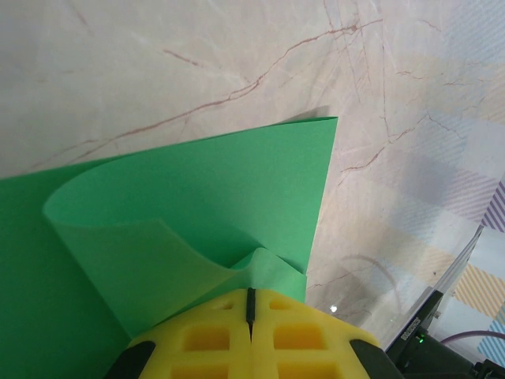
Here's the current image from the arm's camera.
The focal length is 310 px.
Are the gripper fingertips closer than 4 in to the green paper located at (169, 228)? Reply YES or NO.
YES
